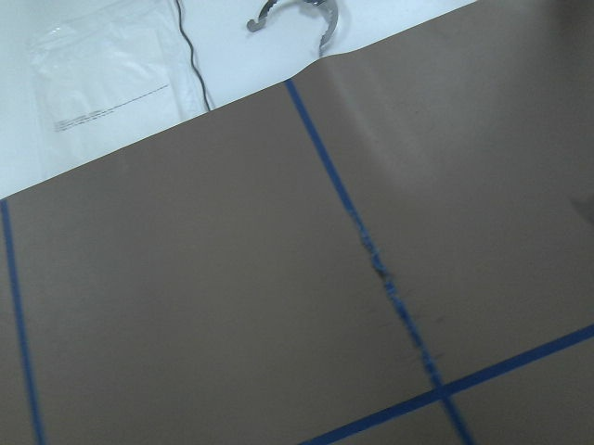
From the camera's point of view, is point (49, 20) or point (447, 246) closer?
point (447, 246)

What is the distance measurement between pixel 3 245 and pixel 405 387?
48.0 centimetres

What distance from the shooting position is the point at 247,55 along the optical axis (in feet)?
2.285

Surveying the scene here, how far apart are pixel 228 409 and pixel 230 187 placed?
0.773ft

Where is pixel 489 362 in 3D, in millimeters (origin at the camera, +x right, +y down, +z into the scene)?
(176, 126, 396)

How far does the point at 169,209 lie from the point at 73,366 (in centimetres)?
19.3

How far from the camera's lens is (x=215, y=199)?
49.5 centimetres

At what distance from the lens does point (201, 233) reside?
0.483 meters

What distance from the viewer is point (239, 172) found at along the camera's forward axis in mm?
502

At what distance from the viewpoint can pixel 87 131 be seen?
0.686 metres

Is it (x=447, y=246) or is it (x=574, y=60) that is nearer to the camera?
(x=447, y=246)

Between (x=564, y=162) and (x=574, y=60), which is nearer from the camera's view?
(x=564, y=162)

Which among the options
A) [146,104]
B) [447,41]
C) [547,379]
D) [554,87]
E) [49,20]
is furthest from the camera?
[49,20]

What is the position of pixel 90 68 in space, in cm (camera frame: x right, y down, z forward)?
(-35.1, -26.7, 73.1)

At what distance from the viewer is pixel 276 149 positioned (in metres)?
0.506

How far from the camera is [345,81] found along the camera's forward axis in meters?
0.525

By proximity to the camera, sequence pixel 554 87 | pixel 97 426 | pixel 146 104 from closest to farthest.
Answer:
1. pixel 97 426
2. pixel 554 87
3. pixel 146 104

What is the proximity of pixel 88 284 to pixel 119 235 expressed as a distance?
62mm

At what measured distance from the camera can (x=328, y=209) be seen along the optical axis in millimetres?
471

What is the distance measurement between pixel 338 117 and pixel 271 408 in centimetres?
32.5

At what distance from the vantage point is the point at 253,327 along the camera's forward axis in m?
0.438

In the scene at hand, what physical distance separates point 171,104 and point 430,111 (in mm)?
402

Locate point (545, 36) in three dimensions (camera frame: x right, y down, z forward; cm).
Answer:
(29.3, -22.3, 50.9)
